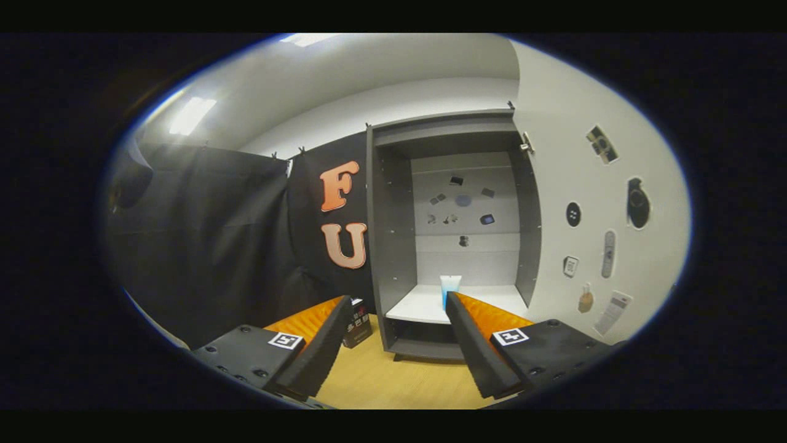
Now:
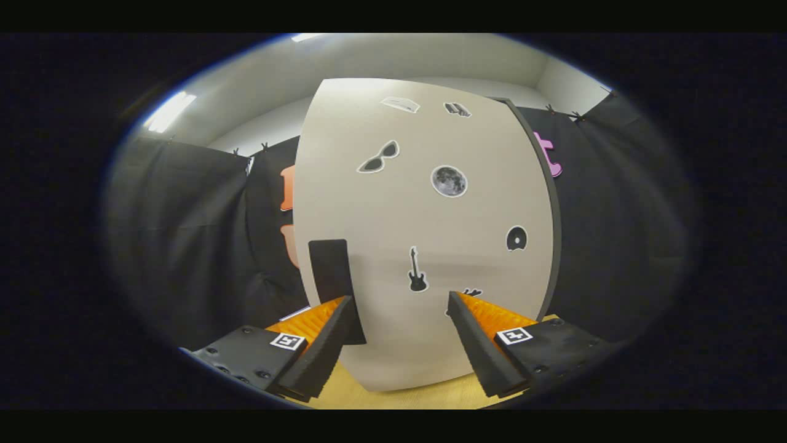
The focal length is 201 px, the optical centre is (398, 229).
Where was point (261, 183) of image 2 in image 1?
[300, 184]
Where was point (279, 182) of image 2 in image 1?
[319, 184]
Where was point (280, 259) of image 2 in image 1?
[320, 255]
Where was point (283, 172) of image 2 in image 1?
[322, 175]
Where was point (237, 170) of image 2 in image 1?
[277, 173]
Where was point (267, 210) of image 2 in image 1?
[307, 210]
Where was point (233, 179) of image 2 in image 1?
[274, 181]
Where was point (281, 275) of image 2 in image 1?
[320, 270]
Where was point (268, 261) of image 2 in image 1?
[308, 257]
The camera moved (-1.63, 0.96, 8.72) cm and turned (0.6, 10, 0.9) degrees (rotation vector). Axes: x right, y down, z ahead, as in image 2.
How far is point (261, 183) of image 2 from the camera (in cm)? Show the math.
Match in image 1: (300, 184)
Lens distortion: too large to triangulate
Depth ≈ 100.4 cm
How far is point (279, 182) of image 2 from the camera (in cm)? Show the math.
Match in image 1: (319, 184)
Lens distortion: too large to triangulate
Depth ≈ 97.3 cm
